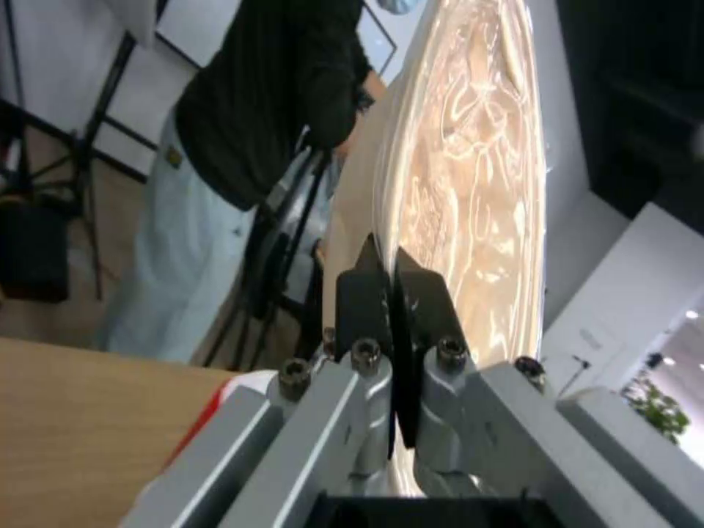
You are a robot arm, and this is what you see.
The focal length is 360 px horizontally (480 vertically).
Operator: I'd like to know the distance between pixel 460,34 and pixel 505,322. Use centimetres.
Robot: Approximately 12 centimetres
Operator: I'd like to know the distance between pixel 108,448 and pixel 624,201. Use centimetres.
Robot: Approximately 563 centimetres
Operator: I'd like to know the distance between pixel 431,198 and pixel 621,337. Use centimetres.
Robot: Approximately 477 centimetres
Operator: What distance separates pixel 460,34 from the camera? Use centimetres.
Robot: Approximately 17 centimetres
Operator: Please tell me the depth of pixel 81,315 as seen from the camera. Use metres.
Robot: Approximately 1.60 metres
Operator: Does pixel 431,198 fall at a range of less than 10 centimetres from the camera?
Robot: No
